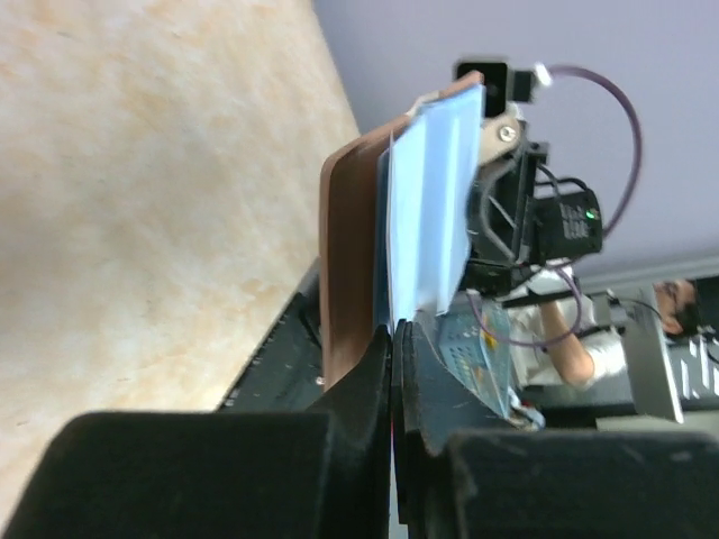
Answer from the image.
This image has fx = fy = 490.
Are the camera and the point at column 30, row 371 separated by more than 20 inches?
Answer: No.
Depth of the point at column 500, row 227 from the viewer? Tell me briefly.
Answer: Its depth is about 12.1 inches.
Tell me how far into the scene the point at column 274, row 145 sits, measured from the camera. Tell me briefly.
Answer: I'd say 20.2 inches.
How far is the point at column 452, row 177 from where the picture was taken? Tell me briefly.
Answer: The camera is 8.3 inches from the point at column 452, row 177.
